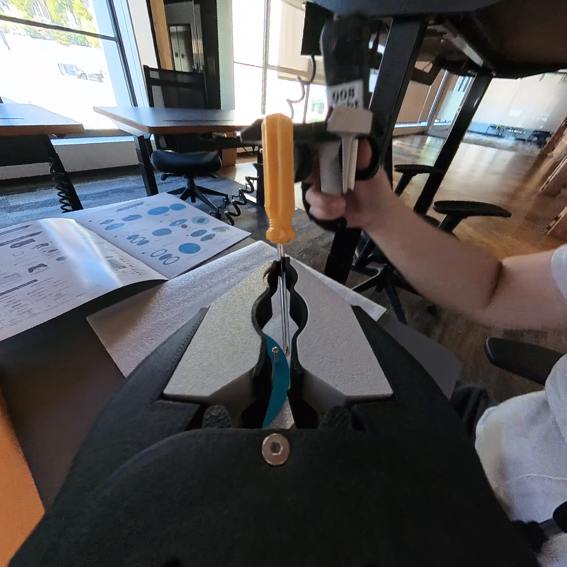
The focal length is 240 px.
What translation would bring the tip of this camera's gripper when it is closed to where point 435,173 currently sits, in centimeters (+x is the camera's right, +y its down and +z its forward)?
(83.6, -59.1, 115.5)

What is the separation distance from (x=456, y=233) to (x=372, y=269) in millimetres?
1637

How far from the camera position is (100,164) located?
2.628m

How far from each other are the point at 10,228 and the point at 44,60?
3.240 meters

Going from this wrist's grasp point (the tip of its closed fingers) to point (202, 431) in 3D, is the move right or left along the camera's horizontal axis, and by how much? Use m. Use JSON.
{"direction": "left", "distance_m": 0.017}

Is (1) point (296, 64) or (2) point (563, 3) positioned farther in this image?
(1) point (296, 64)

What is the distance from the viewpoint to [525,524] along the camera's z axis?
20.6 cm

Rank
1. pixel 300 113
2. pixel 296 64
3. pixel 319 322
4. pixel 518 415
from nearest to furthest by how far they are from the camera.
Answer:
pixel 319 322, pixel 518 415, pixel 296 64, pixel 300 113

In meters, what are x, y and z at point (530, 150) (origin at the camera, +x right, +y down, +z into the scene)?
(4.897, -2.640, 4.710)

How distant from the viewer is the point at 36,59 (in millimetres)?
2180

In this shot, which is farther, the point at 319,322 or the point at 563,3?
the point at 563,3

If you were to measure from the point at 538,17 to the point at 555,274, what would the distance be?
72.2cm

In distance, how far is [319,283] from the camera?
11.0 cm

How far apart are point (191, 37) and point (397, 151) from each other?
3794 mm

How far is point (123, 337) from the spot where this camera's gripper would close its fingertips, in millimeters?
243

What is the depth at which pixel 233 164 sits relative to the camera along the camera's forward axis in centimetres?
348.8

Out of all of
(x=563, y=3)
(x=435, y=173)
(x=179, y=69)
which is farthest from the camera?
(x=179, y=69)

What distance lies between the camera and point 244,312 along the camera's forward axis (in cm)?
9.3

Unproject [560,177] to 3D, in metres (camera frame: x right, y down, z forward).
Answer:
(4.215, -1.619, 3.618)

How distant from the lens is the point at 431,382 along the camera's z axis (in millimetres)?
67

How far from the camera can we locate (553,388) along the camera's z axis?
0.249 m

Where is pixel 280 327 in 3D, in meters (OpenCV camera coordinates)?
(-0.005, 0.058, 0.316)

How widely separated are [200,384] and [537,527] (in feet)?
1.056

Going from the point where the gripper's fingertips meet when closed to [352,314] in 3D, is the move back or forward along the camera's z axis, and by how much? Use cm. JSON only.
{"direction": "back", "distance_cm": 6.2}

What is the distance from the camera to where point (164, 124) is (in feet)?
3.939

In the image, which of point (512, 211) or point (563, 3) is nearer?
point (563, 3)

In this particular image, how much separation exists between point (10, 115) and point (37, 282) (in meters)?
1.231
